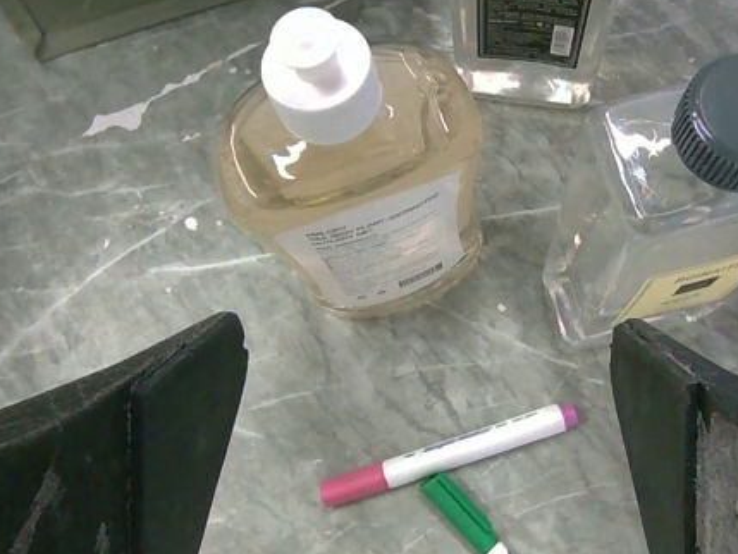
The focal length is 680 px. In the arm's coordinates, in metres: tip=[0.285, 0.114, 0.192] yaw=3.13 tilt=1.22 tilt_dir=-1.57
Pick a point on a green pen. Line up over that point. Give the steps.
Green pen: pixel (446, 494)
Going straight down, the gripper lands at: (464, 412)
Offset right in the picture ≈ -0.009 m
Offset up in the picture ≈ -0.037 m
Picture right, in the arm's axes = (cos(yaw), sin(yaw)) = (cos(3.13), sin(3.13)) = (-1.000, 0.012)
Picture up, in the arm's axes = (-sin(yaw), cos(yaw)) = (-0.012, -1.000)
Move = offset right × picture right + offset up × picture up = -0.009 × (-1.000, 0.012) + (-0.037) × (-0.012, -1.000) = (0.009, 0.037) m
Goal = tip + move = (0.285, 0.114) + (0.009, 0.037) = (0.294, 0.151) m
Length of the move = √(0.009² + 0.037²) = 0.038 m
Lined up before moving (within 0.02 m)? 0.038 ≥ 0.02, so no
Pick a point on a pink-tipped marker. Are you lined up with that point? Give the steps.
Pink-tipped marker: pixel (534, 425)
Going straight down, the gripper lands at: (464, 412)
Offset right in the picture ≈ 0.032 m
Offset up in the picture ≈ -0.008 m
Picture right, in the arm's axes = (cos(yaw), sin(yaw)) = (cos(3.13), sin(3.13)) = (-1.000, 0.012)
Picture up, in the arm's axes = (-sin(yaw), cos(yaw)) = (-0.012, -1.000)
Move = offset right × picture right + offset up × picture up = 0.032 × (-1.000, 0.012) + (-0.008) × (-0.012, -1.000) = (-0.032, 0.008) m
Goal = tip + move = (0.285, 0.114) + (-0.032, 0.008) = (0.253, 0.122) m
Length of the move = √((-0.032)² + 0.008²) = 0.033 m
Lined up (within 0.02 m)? 0.033 ≥ 0.02, so no
